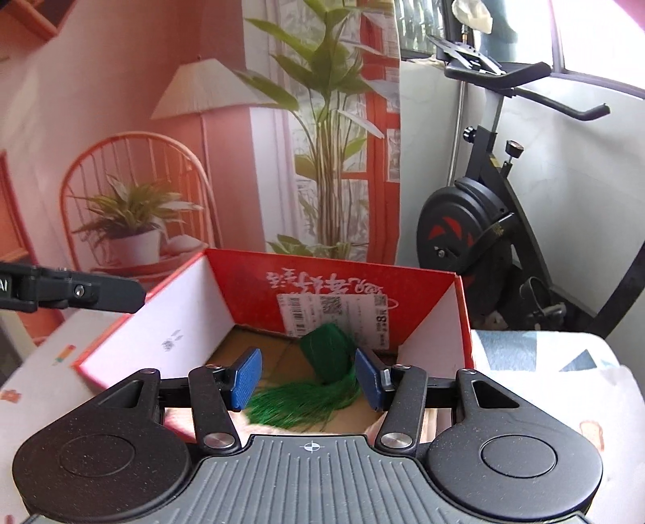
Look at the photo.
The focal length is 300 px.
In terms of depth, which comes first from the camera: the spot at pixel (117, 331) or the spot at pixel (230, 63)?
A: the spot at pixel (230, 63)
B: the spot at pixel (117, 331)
B
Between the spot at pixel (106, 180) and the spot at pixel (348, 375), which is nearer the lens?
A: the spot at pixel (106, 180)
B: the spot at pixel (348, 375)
B
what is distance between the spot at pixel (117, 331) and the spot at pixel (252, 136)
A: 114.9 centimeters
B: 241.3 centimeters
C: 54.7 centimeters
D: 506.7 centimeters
C
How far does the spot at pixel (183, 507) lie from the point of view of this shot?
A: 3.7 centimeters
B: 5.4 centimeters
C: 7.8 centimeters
A
